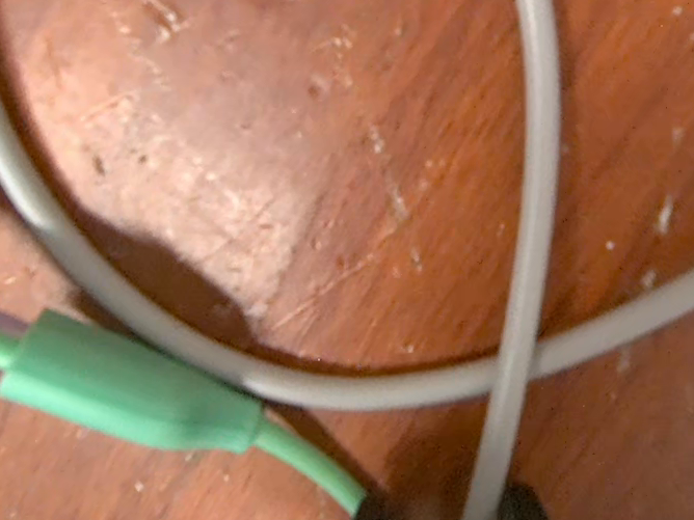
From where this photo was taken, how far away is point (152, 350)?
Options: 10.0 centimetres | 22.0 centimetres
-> 10.0 centimetres
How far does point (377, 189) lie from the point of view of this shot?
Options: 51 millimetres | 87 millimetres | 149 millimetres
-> 87 millimetres
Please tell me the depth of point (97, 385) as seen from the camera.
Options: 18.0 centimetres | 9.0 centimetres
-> 9.0 centimetres
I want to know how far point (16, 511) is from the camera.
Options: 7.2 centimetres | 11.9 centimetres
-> 11.9 centimetres
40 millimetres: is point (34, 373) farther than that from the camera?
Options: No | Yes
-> Yes
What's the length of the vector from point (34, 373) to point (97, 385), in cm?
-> 0.7 centimetres
